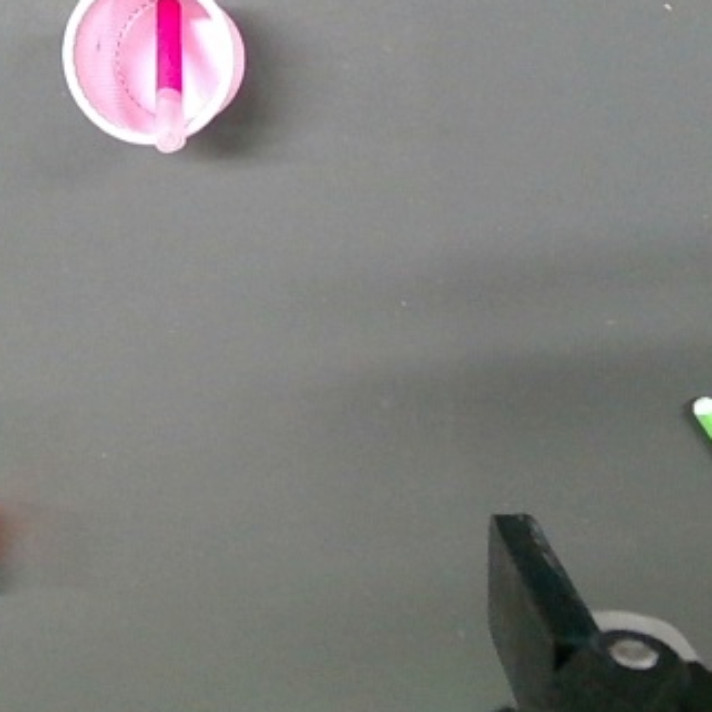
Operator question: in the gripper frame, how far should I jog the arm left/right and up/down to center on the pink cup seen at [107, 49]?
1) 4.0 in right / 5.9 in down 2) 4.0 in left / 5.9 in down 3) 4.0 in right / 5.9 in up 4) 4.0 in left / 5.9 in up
4)
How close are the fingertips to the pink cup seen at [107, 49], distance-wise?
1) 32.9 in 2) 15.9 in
2)
